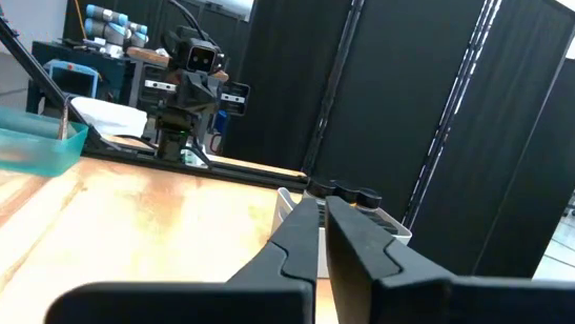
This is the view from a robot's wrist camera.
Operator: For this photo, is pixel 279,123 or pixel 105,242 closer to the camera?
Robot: pixel 105,242
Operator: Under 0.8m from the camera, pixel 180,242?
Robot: yes
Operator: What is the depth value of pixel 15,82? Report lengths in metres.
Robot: ~3.07m
